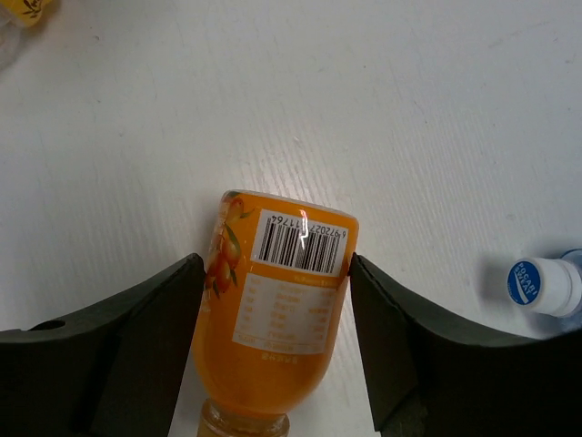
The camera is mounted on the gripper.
For the orange-filled bottle to reach the blue label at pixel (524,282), which depth direction relative to the camera is needed: farther or closer?
a. closer b. farther
b
Should the robot shift its gripper right or left to make more space between the gripper and the blue label?
a. right b. left
b
In terms of the image's left and right, which way does the orange-filled bottle go to reach the blue label?
a. right b. left
a
